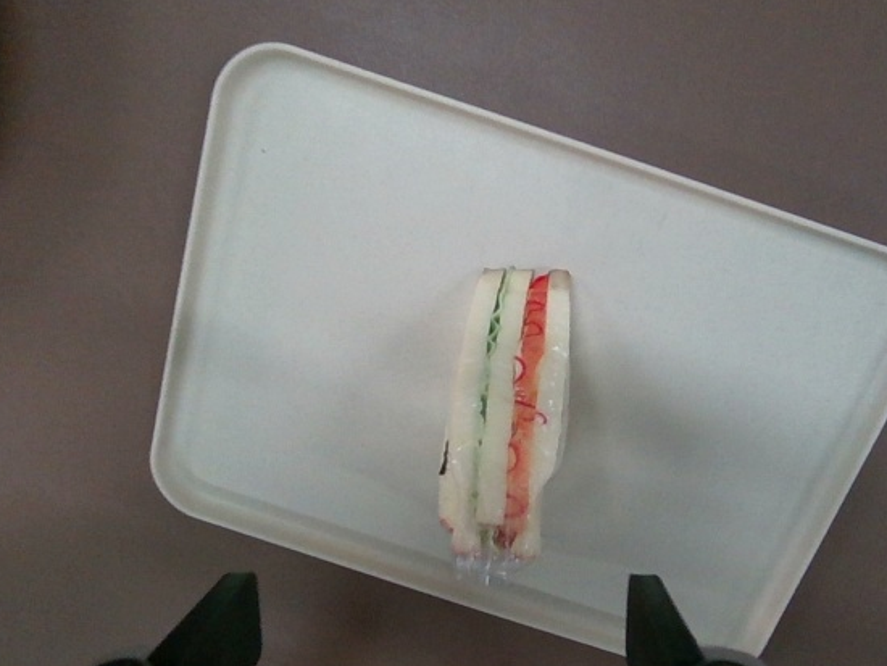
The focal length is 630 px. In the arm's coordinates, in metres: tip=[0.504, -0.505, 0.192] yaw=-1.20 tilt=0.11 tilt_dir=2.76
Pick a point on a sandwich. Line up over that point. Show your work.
Sandwich: at (510, 407)
Spot straight below the gripper: (484, 439)
Offset right in the image ≈ 0.011 m
Offset up in the image ≈ 0.012 m
Image right, in the arm's axes = (cos(yaw), sin(yaw)) = (cos(-1.20), sin(-1.20)) = (0.362, -0.932)
Image up, in the arm's axes = (-sin(yaw), cos(yaw)) = (0.932, 0.362)
Move = offset right * image right + offset up * image up = 0.011 * (0.362, -0.932) + 0.012 * (0.932, 0.362) = (0.015, -0.006) m
New position = tip + move = (0.504, -0.505) + (0.015, -0.006) = (0.519, -0.511) m
Distance to move = sqrt(0.015^2 + (-0.006)^2) = 0.016 m
Already lined up (within 0.02 m)? 0.016 < 0.02, so yes
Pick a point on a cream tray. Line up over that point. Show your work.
Cream tray: at (297, 310)
Spot straight below the gripper: (484, 439)
Offset right in the image ≈ -0.109 m
Offset up in the image ≈ 0.046 m
Image right, in the arm's axes = (cos(yaw), sin(yaw)) = (cos(-1.20), sin(-1.20)) = (0.362, -0.932)
Image up, in the arm's axes = (-sin(yaw), cos(yaw)) = (0.932, 0.362)
Move = offset right * image right + offset up * image up = -0.109 * (0.362, -0.932) + 0.046 * (0.932, 0.362) = (0.003, 0.118) m
New position = tip + move = (0.504, -0.505) + (0.003, 0.118) = (0.507, -0.387) m
Distance to move = sqrt(0.003^2 + 0.118^2) = 0.118 m
Already lined up (within 0.02 m)? 0.118 >= 0.02, so no
